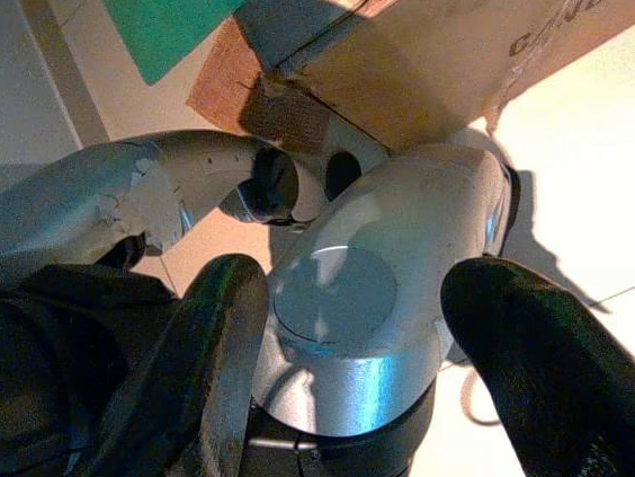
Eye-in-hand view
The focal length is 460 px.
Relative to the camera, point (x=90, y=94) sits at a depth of 96.2 cm.
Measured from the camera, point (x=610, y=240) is 58.0 cm away.
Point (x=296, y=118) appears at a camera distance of 72.4 cm.
